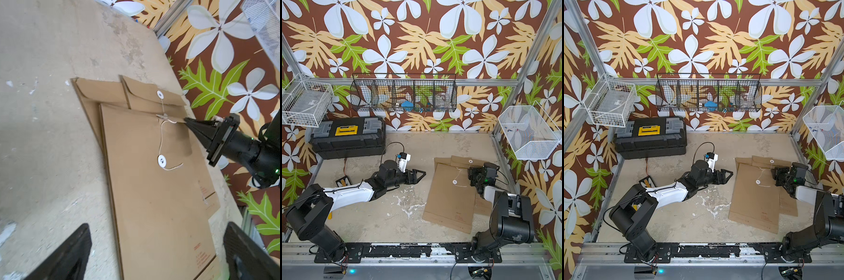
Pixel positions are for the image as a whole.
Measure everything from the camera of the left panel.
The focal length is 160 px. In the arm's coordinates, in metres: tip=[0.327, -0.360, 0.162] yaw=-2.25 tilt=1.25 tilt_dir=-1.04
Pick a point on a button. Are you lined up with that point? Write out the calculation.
Button: at (162, 160)
Going straight down, the gripper lands at: (65, 248)
Offset right in the picture: about 0.145 m
Offset up in the picture: about 0.156 m
Picture right, in the arm's axes = (cos(yaw), sin(yaw)) = (cos(-2.25), sin(-2.25)) = (-0.628, -0.778)
Picture up, in the arm's axes = (-sin(yaw), cos(yaw)) = (0.778, -0.628)
Move = offset right * picture right + offset up * picture up = 0.145 * (-0.628, -0.778) + 0.156 * (0.778, -0.628) = (0.030, -0.211) m
New position = tip + move = (0.327, -0.360) + (0.030, -0.211) = (0.357, -0.571) m
Distance to move = sqrt(0.030^2 + (-0.211)^2) = 0.213 m
Lined up (within 0.02 m)? 0.213 >= 0.02, so no
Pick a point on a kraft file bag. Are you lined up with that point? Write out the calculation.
Kraft file bag: at (156, 199)
Going straight down, the gripper lands at: (65, 248)
Offset right in the picture: about 0.132 m
Offset up in the picture: about 0.077 m
Picture right, in the arm's axes = (cos(yaw), sin(yaw)) = (cos(-2.25), sin(-2.25)) = (-0.628, -0.778)
Picture up, in the arm's axes = (-sin(yaw), cos(yaw)) = (0.778, -0.628)
Move = offset right * picture right + offset up * picture up = 0.132 * (-0.628, -0.778) + 0.077 * (0.778, -0.628) = (-0.023, -0.151) m
New position = tip + move = (0.327, -0.360) + (-0.023, -0.151) = (0.304, -0.511) m
Distance to move = sqrt((-0.023)^2 + (-0.151)^2) = 0.153 m
Lined up (within 0.02 m)? 0.153 >= 0.02, so no
